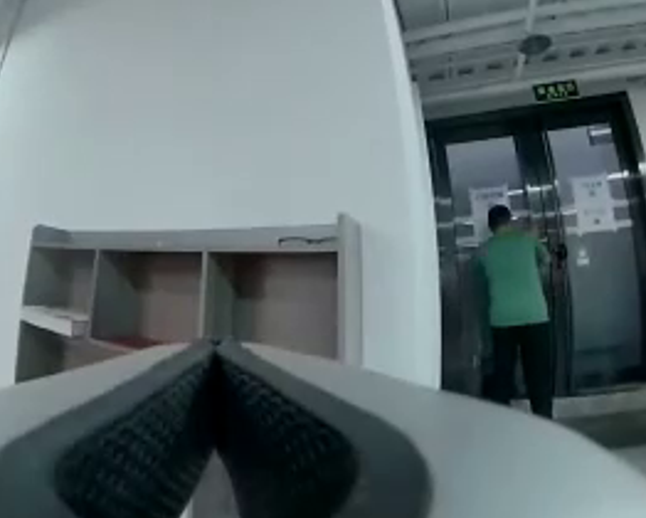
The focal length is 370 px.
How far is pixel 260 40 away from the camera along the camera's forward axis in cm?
87.2

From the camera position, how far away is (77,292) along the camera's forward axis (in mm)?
962

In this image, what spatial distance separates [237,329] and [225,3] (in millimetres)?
930

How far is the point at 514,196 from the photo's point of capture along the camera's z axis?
11.101ft

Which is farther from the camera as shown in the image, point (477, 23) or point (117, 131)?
point (477, 23)

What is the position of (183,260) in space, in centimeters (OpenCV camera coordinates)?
(-33.0, 1.2, 86.3)

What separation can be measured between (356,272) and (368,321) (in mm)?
114

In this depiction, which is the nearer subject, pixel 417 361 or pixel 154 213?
pixel 417 361

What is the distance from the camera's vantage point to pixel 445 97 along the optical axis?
303.3cm

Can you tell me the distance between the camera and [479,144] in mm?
3479

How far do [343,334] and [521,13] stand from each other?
2.416m

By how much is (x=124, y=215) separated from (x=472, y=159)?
3328 millimetres

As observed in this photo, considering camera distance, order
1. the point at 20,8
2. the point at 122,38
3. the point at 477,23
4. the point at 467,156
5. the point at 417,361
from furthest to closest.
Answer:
the point at 467,156, the point at 477,23, the point at 20,8, the point at 122,38, the point at 417,361

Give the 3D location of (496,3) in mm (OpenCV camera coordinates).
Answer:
(1233, -1552, 2072)

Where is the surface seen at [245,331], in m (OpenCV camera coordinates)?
(-0.160, 0.159, 0.804)

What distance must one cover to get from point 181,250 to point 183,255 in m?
0.147

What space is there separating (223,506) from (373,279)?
56.4cm

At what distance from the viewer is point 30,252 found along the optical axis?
87.0 centimetres

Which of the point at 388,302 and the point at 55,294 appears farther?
the point at 55,294

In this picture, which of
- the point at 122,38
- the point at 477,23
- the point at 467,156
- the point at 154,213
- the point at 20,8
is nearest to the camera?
the point at 154,213

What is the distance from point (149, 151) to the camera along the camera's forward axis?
95.9cm

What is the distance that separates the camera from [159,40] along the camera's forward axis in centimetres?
99.3

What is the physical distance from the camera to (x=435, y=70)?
2.854 m
